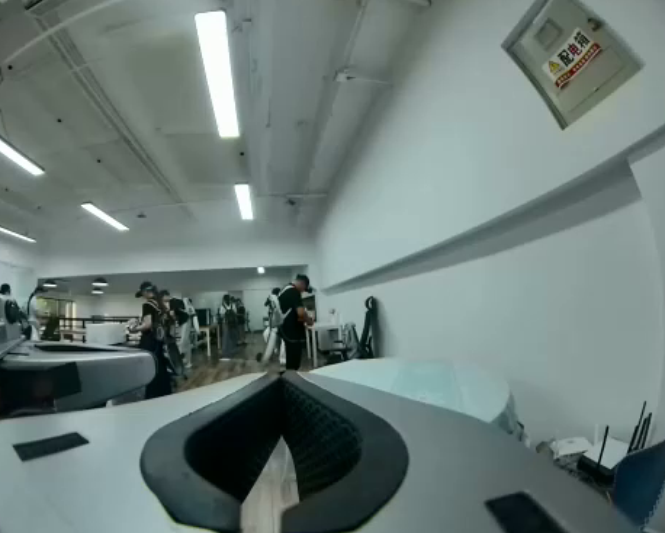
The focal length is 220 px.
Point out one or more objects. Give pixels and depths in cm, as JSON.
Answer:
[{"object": "tablecloth", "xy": [437, 384], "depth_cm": 87.9}]

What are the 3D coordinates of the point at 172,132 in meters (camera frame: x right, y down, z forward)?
(-1.937, -1.701, 2.036)

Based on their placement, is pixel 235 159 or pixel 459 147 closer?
pixel 459 147

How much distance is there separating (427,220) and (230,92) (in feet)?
5.899

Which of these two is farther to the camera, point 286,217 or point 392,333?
point 286,217

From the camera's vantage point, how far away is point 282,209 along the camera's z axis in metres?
4.429

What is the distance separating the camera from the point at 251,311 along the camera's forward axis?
4.968m

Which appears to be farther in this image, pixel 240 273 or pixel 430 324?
pixel 240 273

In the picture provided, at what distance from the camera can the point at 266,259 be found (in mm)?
4634

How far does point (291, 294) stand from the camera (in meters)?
2.633

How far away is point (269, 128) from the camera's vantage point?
7.716ft

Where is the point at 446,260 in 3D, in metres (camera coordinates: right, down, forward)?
(0.859, -0.041, 1.621)

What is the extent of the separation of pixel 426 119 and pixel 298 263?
151.68 inches

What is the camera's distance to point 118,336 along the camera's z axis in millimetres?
1839

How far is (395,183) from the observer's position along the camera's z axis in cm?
189.8

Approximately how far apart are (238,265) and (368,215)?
315.4cm

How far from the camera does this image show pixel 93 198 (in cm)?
265.6

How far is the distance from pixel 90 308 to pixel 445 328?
766.7cm
